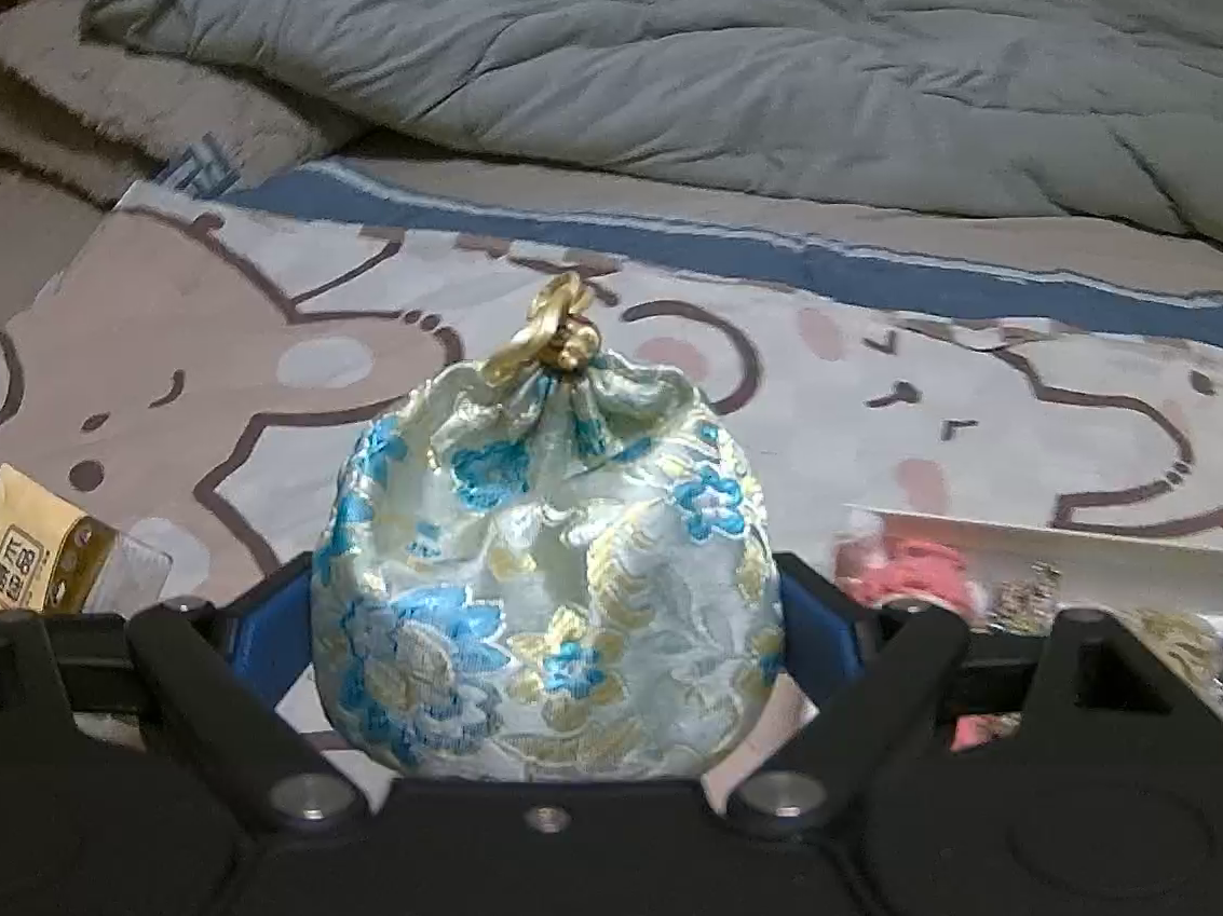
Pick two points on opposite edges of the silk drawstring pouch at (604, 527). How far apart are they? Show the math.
Actual span ≈ 6.9 cm
Endpoints: (326, 531), (766, 525)
Apparent span = √((766 - 326)² + (531 - 525)²) = 440 px
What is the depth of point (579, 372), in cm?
13.2
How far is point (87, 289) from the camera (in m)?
0.546
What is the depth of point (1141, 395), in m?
0.442
